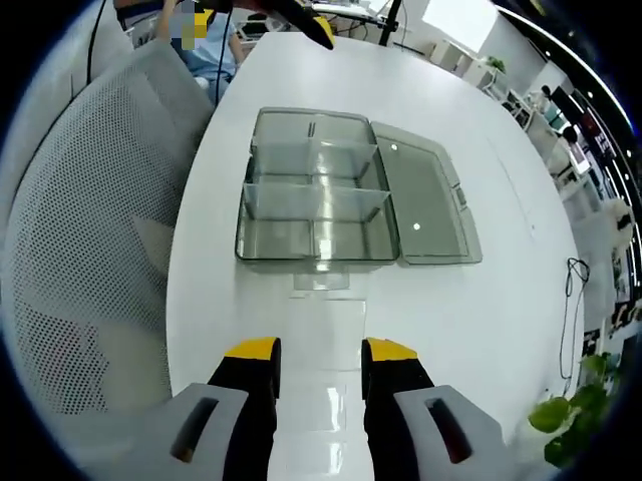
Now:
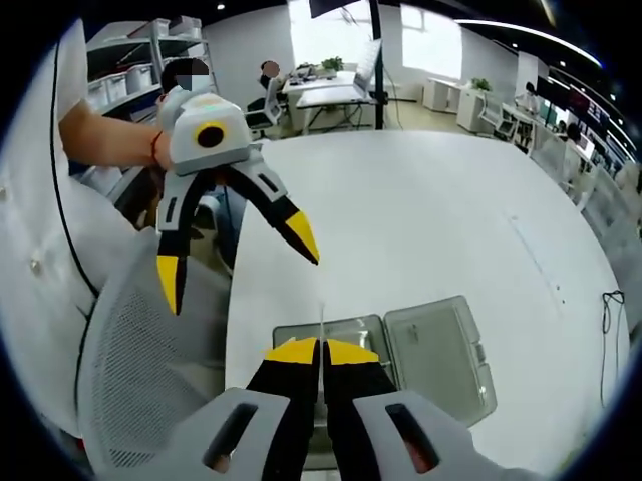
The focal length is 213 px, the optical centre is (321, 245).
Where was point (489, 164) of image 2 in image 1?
[479, 104]
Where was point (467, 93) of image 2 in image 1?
[479, 65]
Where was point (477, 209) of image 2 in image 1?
[460, 119]
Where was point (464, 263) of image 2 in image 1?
[444, 140]
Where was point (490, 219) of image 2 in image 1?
[470, 130]
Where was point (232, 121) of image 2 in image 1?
out of view
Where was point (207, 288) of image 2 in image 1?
[192, 102]
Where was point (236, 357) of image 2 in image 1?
[204, 158]
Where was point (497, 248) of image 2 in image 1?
[474, 148]
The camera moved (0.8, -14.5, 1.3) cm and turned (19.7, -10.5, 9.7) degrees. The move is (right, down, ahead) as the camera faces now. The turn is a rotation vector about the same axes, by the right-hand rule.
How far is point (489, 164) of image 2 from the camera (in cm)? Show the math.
In image 1: (479, 104)
Lens distortion: too large to triangulate
Depth ≈ 49.0 cm
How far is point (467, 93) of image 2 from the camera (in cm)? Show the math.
In image 1: (479, 65)
Lens distortion: too large to triangulate
Depth ≈ 216.3 cm
